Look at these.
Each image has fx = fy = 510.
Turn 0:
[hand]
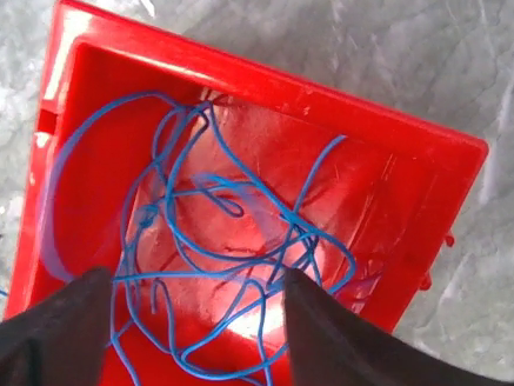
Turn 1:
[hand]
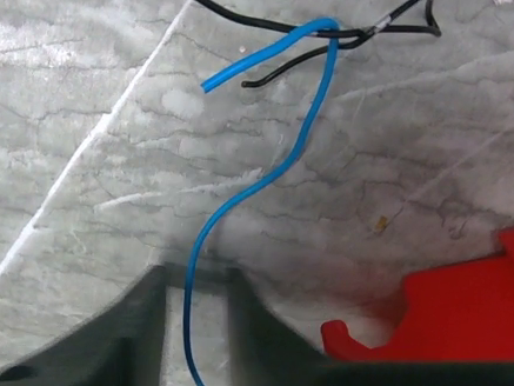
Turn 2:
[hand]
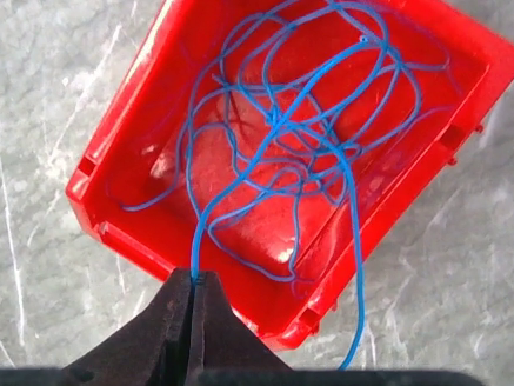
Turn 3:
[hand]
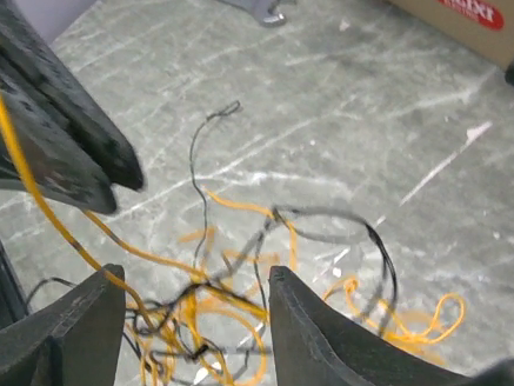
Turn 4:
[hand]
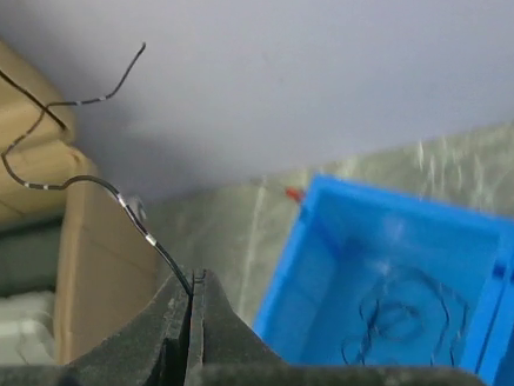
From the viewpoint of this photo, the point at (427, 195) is 49.8 centimetres away.
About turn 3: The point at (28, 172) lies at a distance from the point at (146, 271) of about 38.6 centimetres.
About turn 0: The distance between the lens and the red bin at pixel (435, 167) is 13.2 centimetres.
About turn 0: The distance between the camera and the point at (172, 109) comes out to 21.0 centimetres.
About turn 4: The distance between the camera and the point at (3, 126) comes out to 45.2 centimetres.
